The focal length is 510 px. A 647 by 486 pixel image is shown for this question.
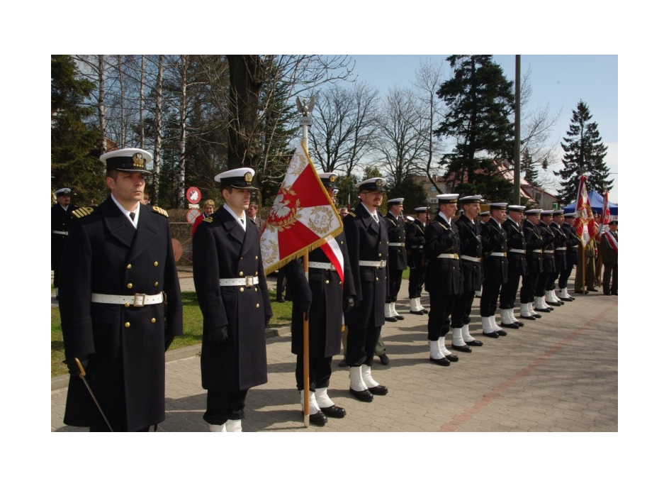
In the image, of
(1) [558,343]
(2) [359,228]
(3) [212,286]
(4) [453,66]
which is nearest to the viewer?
(3) [212,286]

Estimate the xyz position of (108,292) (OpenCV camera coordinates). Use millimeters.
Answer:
(-1456, 335, 3511)

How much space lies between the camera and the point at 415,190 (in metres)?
36.3

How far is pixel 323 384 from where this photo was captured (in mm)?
5368

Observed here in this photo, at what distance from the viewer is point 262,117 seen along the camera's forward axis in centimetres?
964

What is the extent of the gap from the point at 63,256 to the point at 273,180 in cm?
787

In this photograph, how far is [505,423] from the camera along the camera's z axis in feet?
16.8

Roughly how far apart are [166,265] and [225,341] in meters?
0.79

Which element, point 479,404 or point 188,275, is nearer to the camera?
point 479,404

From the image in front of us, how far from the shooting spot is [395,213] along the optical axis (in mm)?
11032

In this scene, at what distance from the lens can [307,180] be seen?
17.4 feet

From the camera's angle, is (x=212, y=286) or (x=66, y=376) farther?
(x=66, y=376)

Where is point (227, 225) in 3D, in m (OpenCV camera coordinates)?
(-0.79, -0.15, 4.26)

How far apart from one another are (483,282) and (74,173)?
17.9 metres

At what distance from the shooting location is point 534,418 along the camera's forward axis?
17.3ft

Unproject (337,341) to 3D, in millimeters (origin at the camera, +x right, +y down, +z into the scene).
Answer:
(146, 1013, 5291)

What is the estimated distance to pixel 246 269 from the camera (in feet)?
14.1

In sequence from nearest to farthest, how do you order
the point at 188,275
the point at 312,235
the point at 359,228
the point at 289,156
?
the point at 312,235 → the point at 359,228 → the point at 289,156 → the point at 188,275

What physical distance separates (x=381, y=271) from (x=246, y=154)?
4.38 metres

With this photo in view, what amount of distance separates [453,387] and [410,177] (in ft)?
107

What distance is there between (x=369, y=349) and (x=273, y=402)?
127cm

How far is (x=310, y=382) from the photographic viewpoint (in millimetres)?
5305

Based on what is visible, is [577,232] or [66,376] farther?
[577,232]
